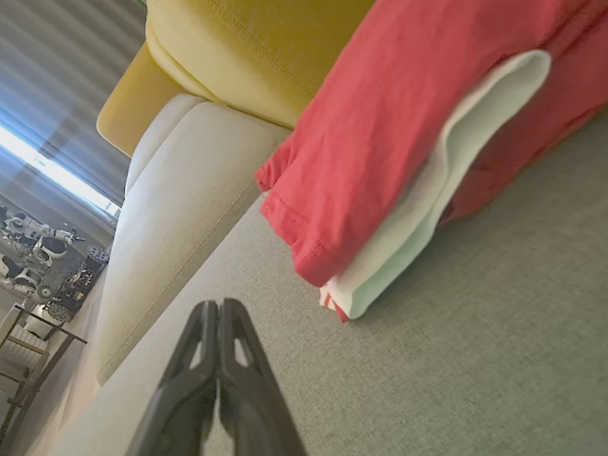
how far past point (x=178, y=391) is point (x=467, y=75), depth-wise
In cm, please.

Around 11.5 cm.

please estimate depth for point (x=253, y=448)
In cm, please.

Around 6.2 cm.

Depth comparison between point (x=389, y=48) and point (x=101, y=131): which is farther?

Point (x=101, y=131).

Along the viewing direction, how far away is point (x=112, y=414), in cm?

Around 38.2 cm.

Find the real distance, not the image one, between point (x=101, y=131) and point (x=178, y=391). In cm, please.

Around 307.2 cm.

Checking: how far is point (x=347, y=175) from point (x=112, y=414), in cm?

Around 34.4 cm.

